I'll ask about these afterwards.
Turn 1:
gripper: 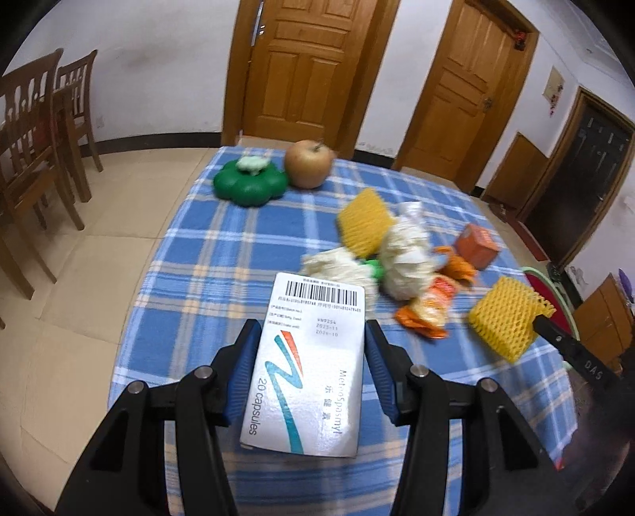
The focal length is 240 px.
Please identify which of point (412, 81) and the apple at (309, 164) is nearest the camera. the apple at (309, 164)
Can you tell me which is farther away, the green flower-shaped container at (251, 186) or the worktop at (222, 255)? the green flower-shaped container
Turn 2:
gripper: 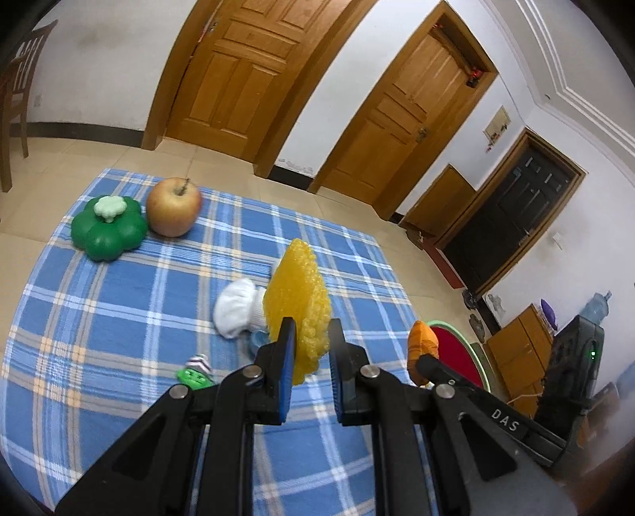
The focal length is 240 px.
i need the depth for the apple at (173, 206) 22.1 cm
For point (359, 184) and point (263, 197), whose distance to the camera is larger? point (359, 184)
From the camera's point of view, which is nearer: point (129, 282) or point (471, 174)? point (129, 282)
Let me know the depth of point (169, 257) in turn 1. 20.3 cm
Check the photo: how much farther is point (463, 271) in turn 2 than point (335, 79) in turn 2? 128.1 cm
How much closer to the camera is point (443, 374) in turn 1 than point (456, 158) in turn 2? 183.6 cm
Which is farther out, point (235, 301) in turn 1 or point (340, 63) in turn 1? point (340, 63) in turn 1
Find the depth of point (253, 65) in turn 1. 133.2 cm
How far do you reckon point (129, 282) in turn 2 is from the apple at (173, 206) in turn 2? 9.1 cm
